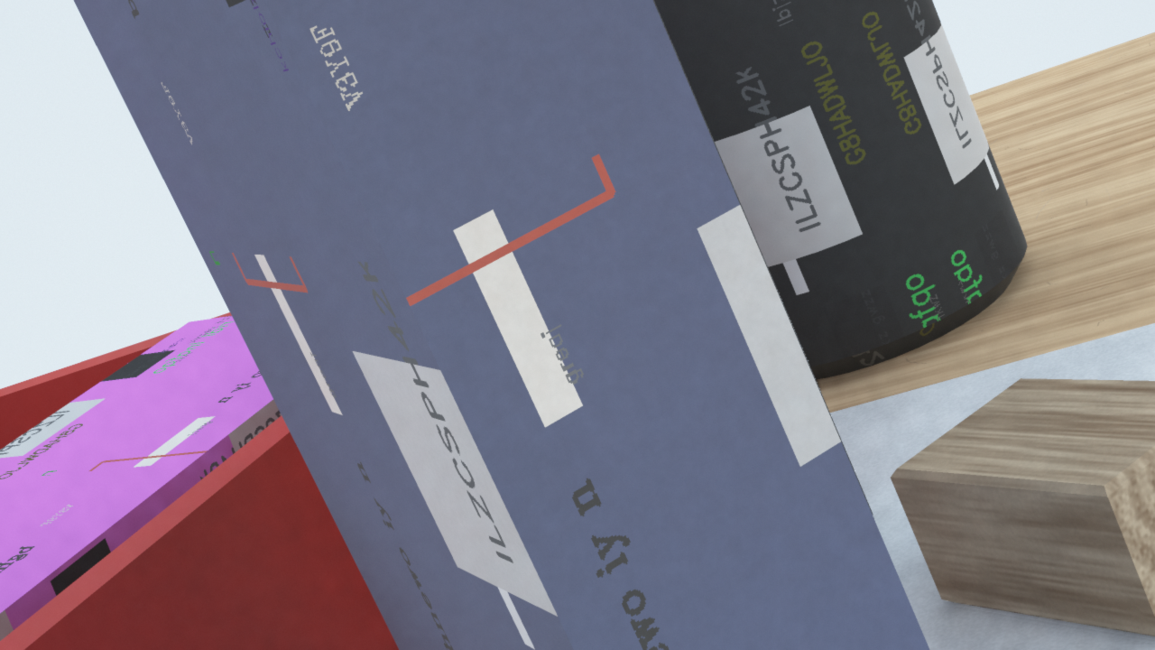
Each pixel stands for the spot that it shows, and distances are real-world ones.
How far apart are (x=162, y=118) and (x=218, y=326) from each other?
190 millimetres

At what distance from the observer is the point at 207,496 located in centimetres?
31.3

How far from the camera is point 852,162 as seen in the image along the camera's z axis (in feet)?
1.496

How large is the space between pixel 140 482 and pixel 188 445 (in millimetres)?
15

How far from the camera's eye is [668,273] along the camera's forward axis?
0.206 m

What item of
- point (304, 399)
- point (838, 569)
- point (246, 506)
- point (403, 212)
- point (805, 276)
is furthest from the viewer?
point (805, 276)

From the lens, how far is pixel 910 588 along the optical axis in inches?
13.68

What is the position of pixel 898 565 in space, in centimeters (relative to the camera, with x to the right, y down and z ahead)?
(6.1, 4.6, 35.9)

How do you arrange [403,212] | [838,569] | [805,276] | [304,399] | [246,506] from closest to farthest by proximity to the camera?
1. [403,212]
2. [838,569]
3. [304,399]
4. [246,506]
5. [805,276]

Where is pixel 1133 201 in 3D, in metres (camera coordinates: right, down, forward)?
(0.151, -0.033, 0.511)

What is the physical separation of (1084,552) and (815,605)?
0.317ft

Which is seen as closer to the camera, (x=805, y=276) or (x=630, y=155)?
(x=630, y=155)

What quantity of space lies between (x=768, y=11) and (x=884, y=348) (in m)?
0.089

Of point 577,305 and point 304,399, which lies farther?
point 304,399

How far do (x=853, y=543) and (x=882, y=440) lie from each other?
209mm

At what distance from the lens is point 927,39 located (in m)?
0.466

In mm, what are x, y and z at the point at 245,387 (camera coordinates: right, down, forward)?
(-68, 13, 387)

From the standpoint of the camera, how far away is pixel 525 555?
0.202 meters

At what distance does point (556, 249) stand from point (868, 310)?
0.275 metres

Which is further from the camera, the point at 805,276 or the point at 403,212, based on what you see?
the point at 805,276

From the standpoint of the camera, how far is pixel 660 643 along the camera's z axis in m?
0.208

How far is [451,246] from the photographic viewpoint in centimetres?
19.6

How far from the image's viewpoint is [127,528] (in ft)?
1.098
